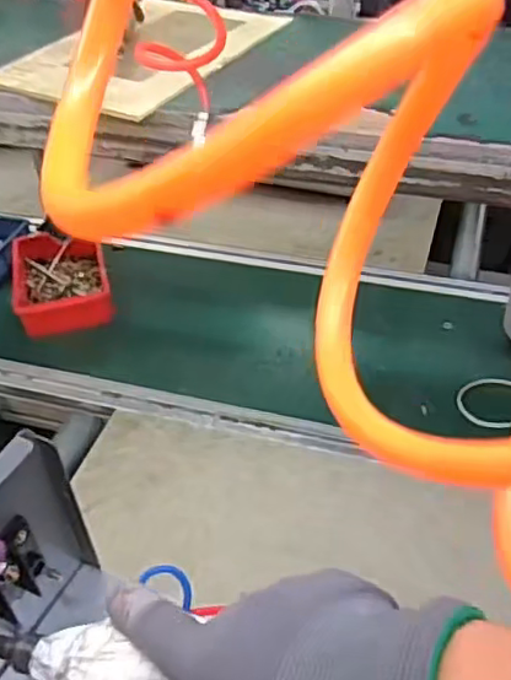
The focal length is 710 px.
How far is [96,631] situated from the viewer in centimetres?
33.3

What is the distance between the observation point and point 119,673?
315 millimetres

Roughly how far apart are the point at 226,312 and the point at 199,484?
1.475 ft

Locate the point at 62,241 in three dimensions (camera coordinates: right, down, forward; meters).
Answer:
(-0.305, -0.157, 1.146)

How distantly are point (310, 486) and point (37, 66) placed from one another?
0.55m

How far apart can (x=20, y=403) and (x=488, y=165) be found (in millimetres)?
697

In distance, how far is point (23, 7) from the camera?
3.221 feet

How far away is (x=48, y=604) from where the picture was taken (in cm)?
46.8

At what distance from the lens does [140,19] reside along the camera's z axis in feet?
2.80

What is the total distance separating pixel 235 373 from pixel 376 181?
43.02 inches

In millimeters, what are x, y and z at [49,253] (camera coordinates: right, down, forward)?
(-325, -138, 1149)

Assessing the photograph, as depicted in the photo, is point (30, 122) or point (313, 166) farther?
point (30, 122)

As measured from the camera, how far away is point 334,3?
1128 mm

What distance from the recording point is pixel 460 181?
0.62 meters

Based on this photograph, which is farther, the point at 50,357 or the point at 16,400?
the point at 50,357

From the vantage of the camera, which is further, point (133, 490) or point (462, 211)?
point (462, 211)

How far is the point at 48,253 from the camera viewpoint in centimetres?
114.8

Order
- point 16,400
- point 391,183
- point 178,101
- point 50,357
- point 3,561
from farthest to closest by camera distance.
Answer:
point 50,357
point 16,400
point 178,101
point 3,561
point 391,183

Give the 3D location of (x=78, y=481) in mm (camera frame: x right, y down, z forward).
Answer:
(-204, 163, 844)

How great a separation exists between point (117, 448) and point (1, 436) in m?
0.22

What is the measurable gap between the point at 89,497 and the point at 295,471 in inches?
9.36

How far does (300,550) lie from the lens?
810 millimetres

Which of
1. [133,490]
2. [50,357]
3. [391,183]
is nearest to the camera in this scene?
[391,183]
